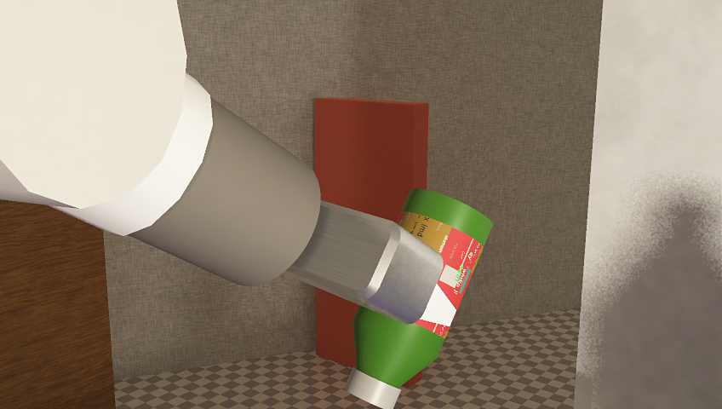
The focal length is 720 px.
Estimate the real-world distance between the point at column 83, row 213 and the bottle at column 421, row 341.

20 cm

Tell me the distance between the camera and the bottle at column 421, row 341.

39 cm

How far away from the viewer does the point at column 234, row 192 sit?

27 cm

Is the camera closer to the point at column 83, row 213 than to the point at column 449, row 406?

Yes

